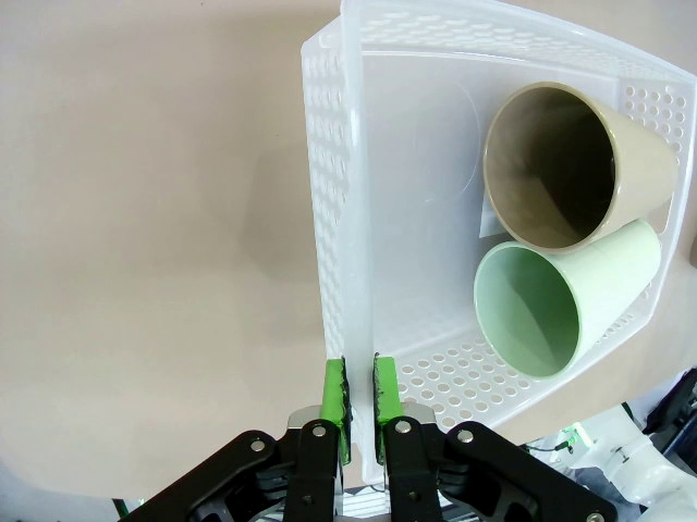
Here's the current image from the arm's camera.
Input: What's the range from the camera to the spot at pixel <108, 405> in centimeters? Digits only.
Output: 27.4
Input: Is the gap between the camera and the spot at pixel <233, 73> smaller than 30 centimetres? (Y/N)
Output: Y
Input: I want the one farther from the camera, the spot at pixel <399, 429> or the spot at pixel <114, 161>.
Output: spot at pixel <114, 161>
